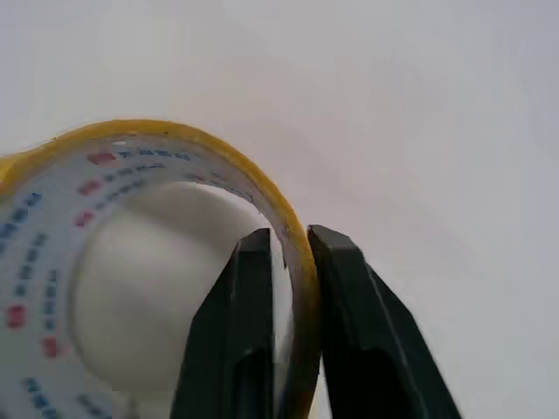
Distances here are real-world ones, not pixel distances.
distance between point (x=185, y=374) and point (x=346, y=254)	3.9 centimeters
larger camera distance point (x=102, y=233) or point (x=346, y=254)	point (x=102, y=233)
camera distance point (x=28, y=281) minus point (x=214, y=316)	3.5 centimeters
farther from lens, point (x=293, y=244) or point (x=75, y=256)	point (x=75, y=256)
